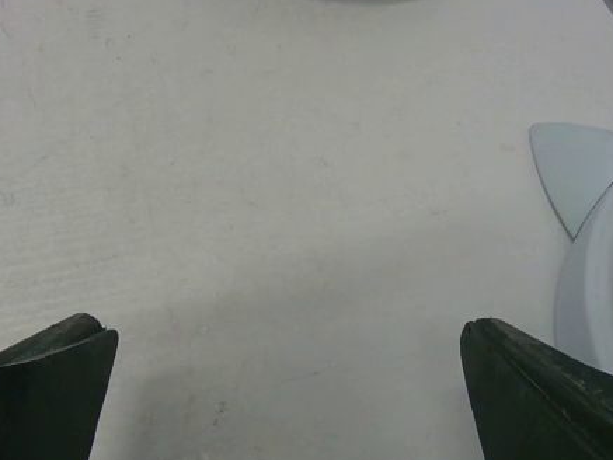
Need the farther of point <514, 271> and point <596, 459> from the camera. Point <514, 271>
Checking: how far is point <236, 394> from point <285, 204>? 70mm
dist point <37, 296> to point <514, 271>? 158mm
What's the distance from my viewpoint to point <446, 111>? 247mm
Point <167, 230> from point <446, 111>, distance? 121mm
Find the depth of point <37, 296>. 188mm
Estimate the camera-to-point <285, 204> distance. 216mm
